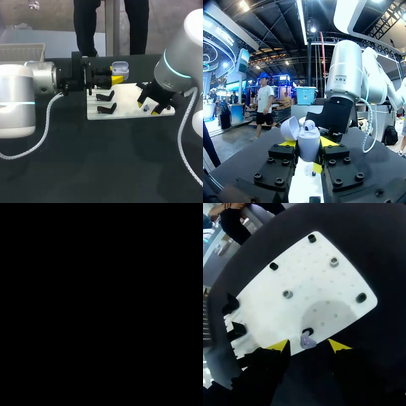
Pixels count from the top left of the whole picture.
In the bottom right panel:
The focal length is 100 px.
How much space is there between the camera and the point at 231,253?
5.719 feet

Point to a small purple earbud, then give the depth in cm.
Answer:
(308,342), 10.2 cm

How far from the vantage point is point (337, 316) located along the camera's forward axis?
0.123 meters

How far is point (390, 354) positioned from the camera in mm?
92

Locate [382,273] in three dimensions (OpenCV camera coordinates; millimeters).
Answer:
(110, -44, 112)

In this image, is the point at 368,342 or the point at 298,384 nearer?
the point at 368,342

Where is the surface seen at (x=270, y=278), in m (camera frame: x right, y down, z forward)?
(-0.061, -0.045, 0.171)

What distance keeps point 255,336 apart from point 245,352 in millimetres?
56

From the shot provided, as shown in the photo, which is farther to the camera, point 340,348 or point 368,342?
point 368,342

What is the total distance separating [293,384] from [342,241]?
249 millimetres

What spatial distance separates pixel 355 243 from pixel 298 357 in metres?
0.200

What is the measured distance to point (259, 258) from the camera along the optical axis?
0.200 metres

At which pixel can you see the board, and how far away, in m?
(323, 288), 0.134 m

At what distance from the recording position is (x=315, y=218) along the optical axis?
0.167 meters

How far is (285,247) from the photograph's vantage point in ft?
0.582

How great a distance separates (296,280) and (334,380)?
0.521 feet

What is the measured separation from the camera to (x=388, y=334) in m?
0.099

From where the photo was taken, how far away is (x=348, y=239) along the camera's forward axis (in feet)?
0.447
